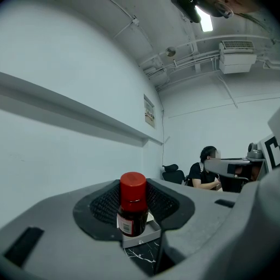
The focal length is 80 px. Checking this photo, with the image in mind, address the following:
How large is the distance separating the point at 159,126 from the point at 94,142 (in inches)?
57.25

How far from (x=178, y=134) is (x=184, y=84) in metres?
1.436

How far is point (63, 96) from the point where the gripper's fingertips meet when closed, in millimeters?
612

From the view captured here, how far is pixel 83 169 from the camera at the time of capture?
1.818ft

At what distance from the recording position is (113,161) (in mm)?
838

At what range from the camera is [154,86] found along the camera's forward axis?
2.123 metres

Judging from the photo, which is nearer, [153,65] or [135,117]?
[135,117]

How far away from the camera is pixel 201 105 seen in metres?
1.691

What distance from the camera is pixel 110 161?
80.8cm

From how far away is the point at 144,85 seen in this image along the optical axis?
57.49 inches

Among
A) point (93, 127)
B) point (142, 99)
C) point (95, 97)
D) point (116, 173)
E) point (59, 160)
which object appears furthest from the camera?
point (142, 99)

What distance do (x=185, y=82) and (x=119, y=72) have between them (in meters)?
2.006

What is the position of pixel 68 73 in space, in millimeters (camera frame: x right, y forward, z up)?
(-479, 350, 468)

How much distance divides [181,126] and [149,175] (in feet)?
4.424

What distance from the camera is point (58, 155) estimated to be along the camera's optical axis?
0.405 metres

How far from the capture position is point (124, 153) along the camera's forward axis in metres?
1.009

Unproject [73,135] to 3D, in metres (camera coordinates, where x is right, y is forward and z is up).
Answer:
(-0.509, 0.518, 0.036)

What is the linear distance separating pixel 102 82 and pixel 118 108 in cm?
29.3

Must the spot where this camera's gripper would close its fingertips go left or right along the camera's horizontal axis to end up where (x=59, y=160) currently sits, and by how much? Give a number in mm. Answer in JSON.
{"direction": "left", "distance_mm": 543}

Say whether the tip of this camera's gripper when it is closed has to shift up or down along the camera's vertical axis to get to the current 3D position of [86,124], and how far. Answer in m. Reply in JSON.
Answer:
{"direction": "up", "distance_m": 0.190}

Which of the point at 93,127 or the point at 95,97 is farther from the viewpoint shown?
the point at 93,127

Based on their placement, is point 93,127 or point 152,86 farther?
point 152,86

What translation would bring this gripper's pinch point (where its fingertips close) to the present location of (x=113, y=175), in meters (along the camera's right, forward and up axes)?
(-0.273, 0.700, -0.327)

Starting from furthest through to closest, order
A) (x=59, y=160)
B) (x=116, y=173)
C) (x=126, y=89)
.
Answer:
(x=126, y=89), (x=116, y=173), (x=59, y=160)

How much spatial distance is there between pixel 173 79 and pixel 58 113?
2.714 metres

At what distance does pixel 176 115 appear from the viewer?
197.6cm

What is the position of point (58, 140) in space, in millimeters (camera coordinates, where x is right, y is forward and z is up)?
(-561, 418, -7)
